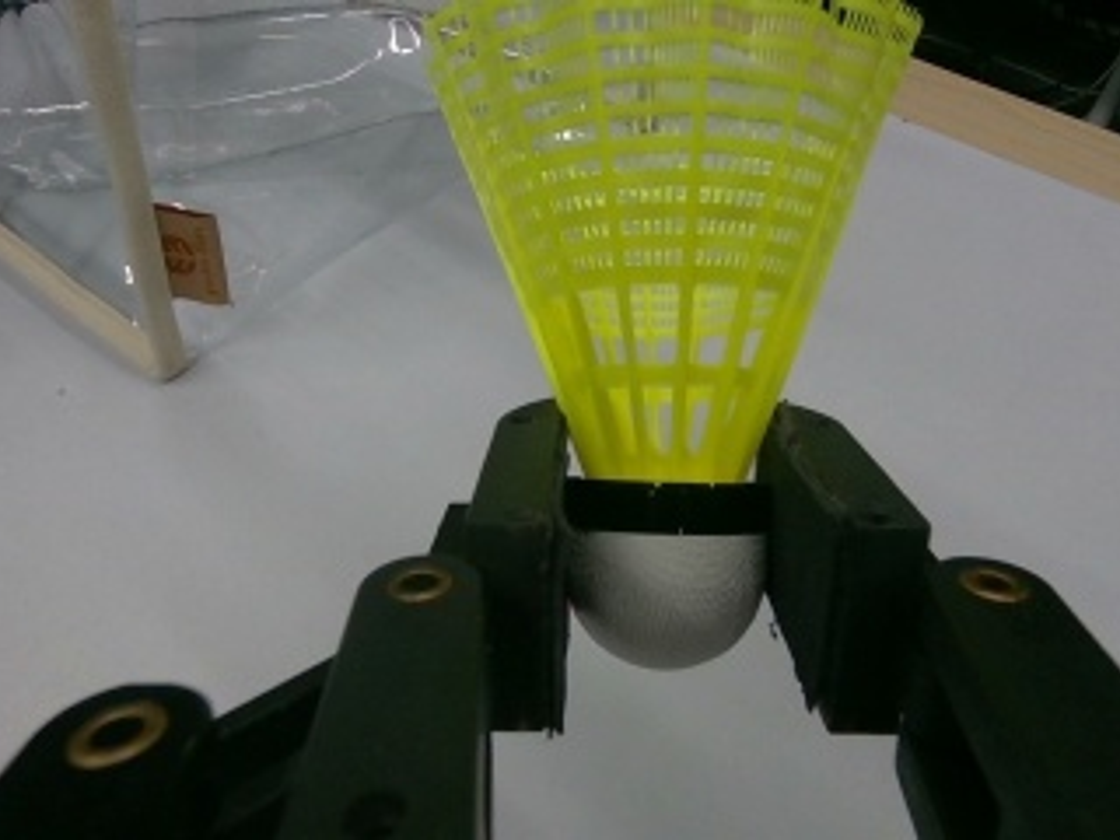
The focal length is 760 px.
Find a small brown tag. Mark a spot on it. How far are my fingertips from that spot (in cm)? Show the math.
Where the fingertips would meet: pixel (660, 463), depth ≈ 11.2 cm
Small brown tag: pixel (187, 225), depth ≈ 22.3 cm
Forward = object depth − fingertip depth = 22.3 − 11.2 = 11.1 cm
Right of the fingertips ≈ -13.0 cm
Down from the fingertips ≈ -6.3 cm
Total distance = √(forward² + right² + down²) = √(11.1² + (-13.0)² + (-6.3)²) = 18.2 cm
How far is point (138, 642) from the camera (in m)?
0.195
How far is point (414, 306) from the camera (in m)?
0.271
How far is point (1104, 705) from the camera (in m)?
0.055
